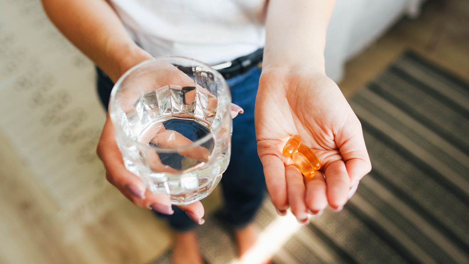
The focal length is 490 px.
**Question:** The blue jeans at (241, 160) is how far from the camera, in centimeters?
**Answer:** Around 92.2 cm.

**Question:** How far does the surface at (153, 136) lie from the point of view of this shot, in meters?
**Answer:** Maybe 0.632 m.

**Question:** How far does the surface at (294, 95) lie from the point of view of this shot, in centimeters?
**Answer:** Estimated at 67.1 cm.

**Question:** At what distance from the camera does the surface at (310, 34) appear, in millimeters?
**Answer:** 700 mm, roughly.

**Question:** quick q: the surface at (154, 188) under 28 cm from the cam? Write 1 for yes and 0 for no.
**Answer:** 0

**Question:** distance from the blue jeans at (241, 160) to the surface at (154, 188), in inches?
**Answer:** My estimate is 13.1 in.

